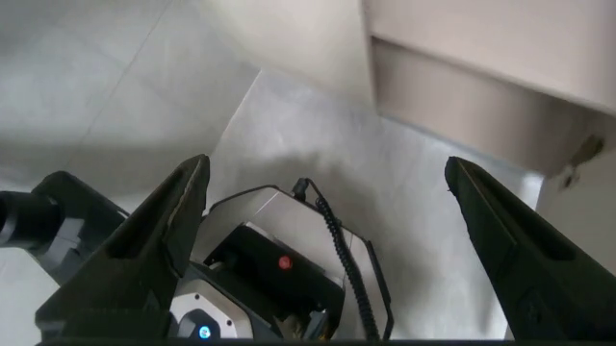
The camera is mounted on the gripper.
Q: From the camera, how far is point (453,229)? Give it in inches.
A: It's 30.1 in away.
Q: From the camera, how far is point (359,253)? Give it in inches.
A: It's 23.8 in away.
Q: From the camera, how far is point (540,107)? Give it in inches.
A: It's 25.5 in away.
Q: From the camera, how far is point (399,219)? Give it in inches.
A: It's 31.8 in away.
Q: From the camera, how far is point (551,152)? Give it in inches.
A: It's 25.0 in away.
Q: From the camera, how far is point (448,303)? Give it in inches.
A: It's 29.5 in away.
